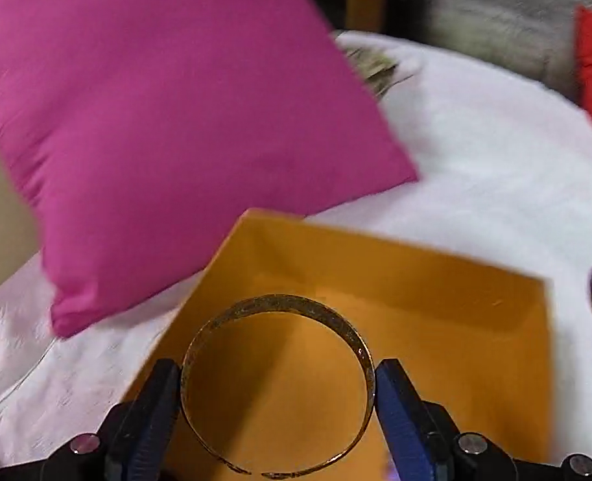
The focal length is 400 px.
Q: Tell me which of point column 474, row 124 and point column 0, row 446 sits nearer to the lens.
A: point column 0, row 446
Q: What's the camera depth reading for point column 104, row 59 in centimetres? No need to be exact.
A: 23 centimetres
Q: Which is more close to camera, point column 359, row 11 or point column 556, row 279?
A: point column 556, row 279
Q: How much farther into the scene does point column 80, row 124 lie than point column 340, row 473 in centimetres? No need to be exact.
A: 4 centimetres
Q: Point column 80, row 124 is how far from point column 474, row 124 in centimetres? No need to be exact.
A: 46 centimetres
